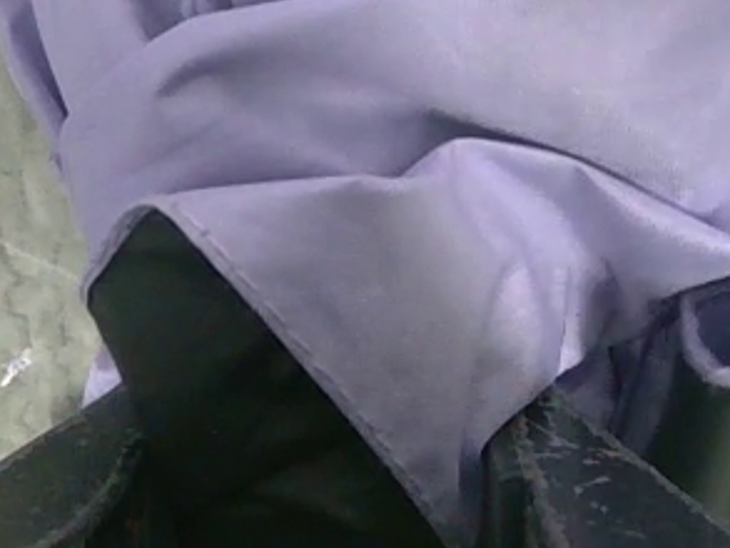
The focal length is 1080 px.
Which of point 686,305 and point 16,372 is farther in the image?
point 16,372

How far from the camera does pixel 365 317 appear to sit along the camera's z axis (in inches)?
3.53

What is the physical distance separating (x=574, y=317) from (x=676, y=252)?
1.1 cm

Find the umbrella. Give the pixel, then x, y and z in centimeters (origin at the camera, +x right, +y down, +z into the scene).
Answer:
(449,23), at (0.7, -2.0, 8.6)

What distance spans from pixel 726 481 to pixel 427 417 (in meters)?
0.05

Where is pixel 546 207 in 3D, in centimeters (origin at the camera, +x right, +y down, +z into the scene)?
(1.6, -0.6, 9.6)

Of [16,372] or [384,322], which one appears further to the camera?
[16,372]

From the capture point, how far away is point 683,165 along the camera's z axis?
0.320ft

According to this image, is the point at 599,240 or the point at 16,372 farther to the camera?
the point at 16,372

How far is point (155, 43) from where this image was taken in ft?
0.29

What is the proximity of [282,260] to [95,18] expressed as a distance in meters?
0.03

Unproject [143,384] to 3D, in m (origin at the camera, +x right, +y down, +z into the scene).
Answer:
(-0.020, 0.010, 0.097)

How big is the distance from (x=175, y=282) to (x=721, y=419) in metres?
0.07

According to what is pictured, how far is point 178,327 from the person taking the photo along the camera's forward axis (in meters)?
0.09

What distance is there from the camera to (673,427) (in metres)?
0.12

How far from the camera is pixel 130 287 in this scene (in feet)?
0.30

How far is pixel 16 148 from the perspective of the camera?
14.8 cm

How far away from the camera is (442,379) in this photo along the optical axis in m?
0.10
